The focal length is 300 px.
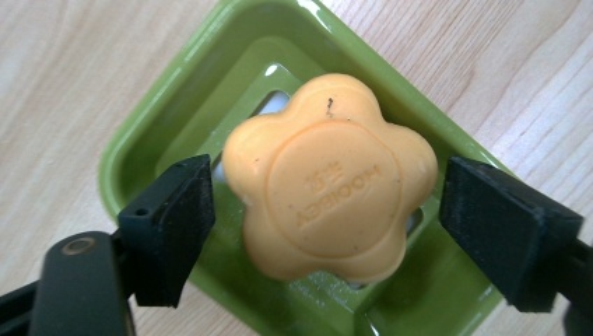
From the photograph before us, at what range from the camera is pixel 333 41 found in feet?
0.31

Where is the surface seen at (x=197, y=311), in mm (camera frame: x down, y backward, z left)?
(62, -131, 43)

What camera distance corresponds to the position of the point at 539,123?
13.0 cm

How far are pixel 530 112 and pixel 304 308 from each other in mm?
126

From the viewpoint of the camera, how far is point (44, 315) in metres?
0.05

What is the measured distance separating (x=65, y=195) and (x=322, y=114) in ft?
0.39

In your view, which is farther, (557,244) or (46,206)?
(46,206)

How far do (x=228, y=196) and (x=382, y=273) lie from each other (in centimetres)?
5.5

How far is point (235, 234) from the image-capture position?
10.3cm

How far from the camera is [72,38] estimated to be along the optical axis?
12.1cm

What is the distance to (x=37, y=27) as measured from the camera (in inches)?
4.73

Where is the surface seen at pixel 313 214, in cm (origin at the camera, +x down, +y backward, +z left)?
(1.1, -7.0, -0.4)

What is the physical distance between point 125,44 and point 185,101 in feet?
0.14

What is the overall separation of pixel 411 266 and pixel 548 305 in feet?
0.18

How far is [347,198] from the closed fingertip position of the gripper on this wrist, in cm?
4.2

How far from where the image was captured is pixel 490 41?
0.416 ft

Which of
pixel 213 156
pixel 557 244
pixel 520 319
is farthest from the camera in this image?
pixel 520 319

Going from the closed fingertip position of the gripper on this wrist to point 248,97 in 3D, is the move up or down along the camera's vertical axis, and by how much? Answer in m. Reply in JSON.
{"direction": "up", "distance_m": 0.029}

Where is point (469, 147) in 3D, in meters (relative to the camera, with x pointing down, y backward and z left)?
(-0.006, -0.095, -0.054)

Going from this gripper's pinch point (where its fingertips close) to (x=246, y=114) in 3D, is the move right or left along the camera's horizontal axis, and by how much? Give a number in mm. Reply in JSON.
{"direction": "left", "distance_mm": 29}

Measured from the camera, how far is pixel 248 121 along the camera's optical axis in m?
0.08

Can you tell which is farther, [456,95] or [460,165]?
[456,95]

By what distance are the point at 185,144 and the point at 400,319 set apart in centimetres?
10.3

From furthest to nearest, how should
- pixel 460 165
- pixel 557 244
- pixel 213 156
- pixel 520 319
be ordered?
1. pixel 520 319
2. pixel 213 156
3. pixel 460 165
4. pixel 557 244

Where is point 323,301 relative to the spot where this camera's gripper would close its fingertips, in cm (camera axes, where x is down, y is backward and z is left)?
(5.0, -0.6, -0.1)

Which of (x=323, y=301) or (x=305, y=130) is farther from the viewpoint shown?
(x=323, y=301)

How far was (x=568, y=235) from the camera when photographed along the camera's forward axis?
60mm
